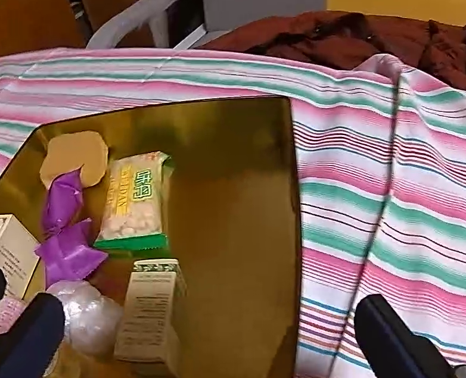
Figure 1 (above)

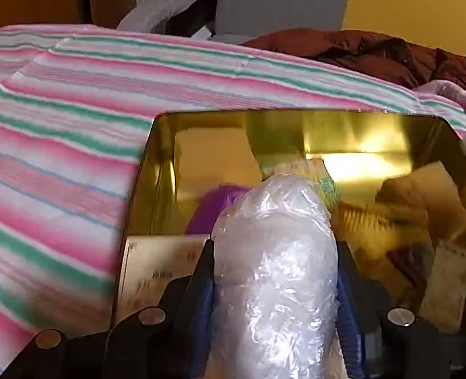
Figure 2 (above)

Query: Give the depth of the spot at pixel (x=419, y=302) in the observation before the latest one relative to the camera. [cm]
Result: 22
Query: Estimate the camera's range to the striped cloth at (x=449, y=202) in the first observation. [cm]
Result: 27
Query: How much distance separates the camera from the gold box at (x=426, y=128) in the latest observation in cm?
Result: 30
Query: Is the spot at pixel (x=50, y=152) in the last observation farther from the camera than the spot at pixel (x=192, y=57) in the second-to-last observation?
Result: No.
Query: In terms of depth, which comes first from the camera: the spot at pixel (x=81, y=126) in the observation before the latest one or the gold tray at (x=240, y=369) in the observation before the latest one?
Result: gold tray at (x=240, y=369) in the observation before the latest one
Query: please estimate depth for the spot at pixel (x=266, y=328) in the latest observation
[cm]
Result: 9
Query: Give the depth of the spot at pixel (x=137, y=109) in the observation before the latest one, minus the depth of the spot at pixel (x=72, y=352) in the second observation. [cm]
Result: 27
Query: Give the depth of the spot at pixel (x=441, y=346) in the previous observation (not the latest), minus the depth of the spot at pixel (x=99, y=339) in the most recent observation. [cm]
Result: 12
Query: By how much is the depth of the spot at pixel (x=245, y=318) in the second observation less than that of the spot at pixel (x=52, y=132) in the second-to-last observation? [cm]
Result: 27
